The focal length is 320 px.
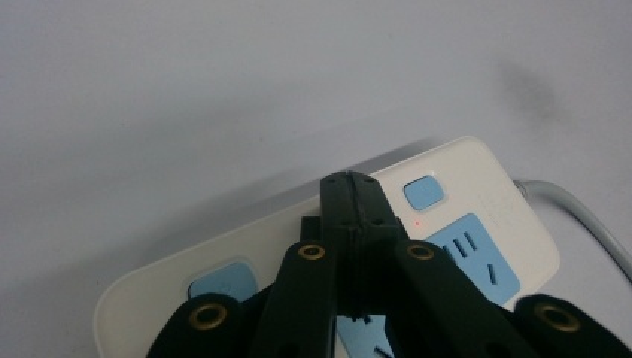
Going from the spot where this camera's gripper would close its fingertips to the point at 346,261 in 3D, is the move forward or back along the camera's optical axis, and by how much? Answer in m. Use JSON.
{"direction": "back", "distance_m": 0.033}

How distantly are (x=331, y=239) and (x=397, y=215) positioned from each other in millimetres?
50

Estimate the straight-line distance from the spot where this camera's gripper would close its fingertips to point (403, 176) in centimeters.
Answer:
3.2

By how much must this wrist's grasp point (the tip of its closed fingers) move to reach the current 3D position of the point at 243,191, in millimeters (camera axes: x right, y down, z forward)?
(-41, -2, 27)

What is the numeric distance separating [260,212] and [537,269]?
118mm

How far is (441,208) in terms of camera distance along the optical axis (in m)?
0.131

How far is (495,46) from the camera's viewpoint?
9.76 inches

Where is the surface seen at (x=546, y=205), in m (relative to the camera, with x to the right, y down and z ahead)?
(0.138, 0.015, 0.193)

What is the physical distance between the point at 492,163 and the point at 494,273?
5.4 cm

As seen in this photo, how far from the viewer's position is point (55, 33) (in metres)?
0.143

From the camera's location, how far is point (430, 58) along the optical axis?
217 mm

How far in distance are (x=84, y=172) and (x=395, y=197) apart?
12.1 cm

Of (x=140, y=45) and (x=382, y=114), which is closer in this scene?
(x=140, y=45)

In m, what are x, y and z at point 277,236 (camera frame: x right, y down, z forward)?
(-0.012, 0.019, 0.106)

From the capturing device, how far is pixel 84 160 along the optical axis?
0.411 feet

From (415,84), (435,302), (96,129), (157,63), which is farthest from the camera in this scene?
(415,84)

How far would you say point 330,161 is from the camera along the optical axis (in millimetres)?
160

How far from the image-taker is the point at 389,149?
174mm

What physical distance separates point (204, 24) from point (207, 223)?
0.108m

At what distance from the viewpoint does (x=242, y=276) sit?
9.7cm

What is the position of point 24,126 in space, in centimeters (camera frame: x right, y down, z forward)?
(-11.2, -2.1, 12.4)

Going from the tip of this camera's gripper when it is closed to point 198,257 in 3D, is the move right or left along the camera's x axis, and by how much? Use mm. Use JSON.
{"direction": "left", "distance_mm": 44}

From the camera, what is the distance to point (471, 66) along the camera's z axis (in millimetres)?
228

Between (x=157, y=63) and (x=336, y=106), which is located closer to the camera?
(x=157, y=63)

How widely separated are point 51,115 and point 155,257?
72mm

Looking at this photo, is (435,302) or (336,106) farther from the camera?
(336,106)

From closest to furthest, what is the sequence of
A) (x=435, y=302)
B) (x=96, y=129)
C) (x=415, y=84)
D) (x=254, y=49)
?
(x=435, y=302)
(x=96, y=129)
(x=254, y=49)
(x=415, y=84)
